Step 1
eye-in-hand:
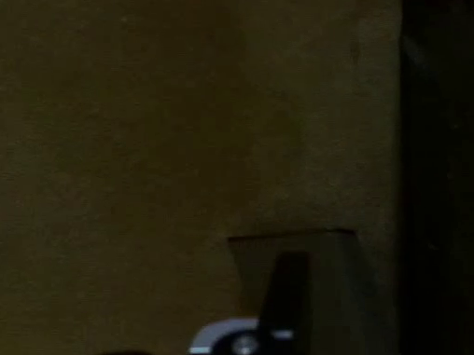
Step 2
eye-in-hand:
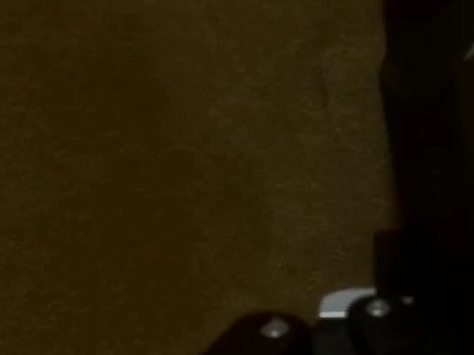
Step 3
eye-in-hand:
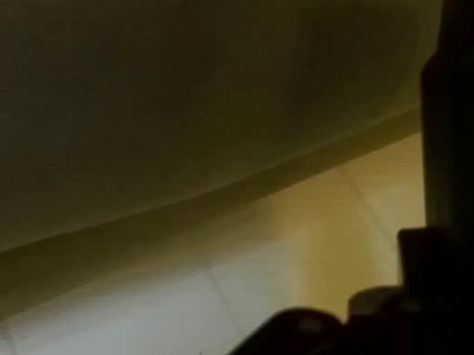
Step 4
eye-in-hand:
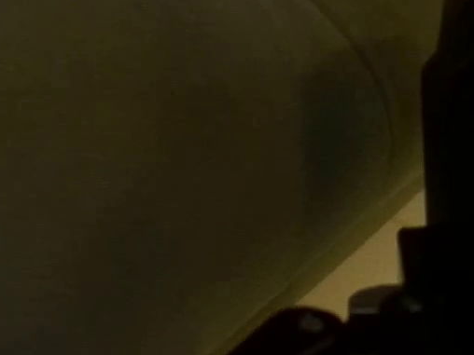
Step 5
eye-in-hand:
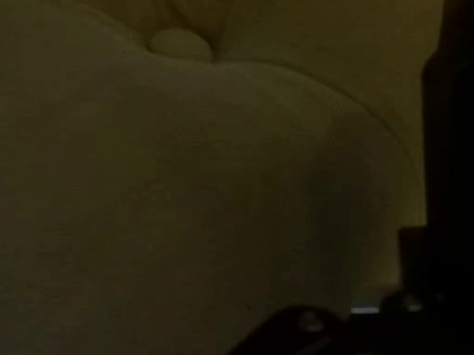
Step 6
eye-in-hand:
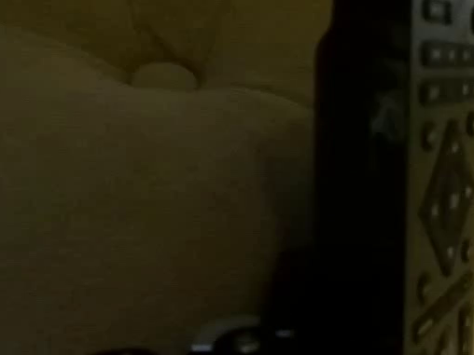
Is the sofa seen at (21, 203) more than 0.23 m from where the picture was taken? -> No
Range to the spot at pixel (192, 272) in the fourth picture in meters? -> Estimated at 0.155 m.
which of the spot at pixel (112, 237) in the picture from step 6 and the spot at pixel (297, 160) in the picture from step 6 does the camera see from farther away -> The spot at pixel (297, 160) in the picture from step 6, it's more distant.
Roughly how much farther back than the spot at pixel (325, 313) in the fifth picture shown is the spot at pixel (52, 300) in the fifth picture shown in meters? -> 0.021 m behind.
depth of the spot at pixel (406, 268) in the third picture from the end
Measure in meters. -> That's 0.143 m.
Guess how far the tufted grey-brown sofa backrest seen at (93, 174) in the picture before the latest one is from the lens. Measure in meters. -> 0.163 m from the camera.
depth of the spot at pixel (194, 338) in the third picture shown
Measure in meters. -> 0.312 m, roughly.
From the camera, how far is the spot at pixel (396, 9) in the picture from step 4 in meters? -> Maybe 0.198 m.
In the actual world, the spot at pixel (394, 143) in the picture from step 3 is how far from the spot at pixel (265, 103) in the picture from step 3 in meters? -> I'd say 0.189 m.
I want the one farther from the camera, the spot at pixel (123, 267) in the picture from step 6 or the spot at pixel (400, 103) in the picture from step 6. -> That would be the spot at pixel (123, 267) in the picture from step 6.
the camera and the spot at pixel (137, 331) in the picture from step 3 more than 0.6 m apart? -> No
